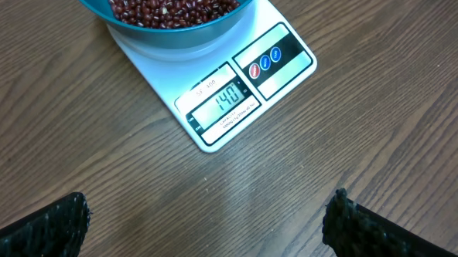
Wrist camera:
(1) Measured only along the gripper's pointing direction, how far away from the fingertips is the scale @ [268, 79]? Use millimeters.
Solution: 173 mm
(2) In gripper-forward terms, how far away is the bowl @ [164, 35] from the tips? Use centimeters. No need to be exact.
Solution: 11 cm
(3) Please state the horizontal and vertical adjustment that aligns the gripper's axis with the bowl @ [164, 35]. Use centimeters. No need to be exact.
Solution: 3 cm to the left, then 5 cm up
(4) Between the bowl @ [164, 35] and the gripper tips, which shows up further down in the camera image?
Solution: The gripper tips
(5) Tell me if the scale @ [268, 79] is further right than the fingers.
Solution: Yes
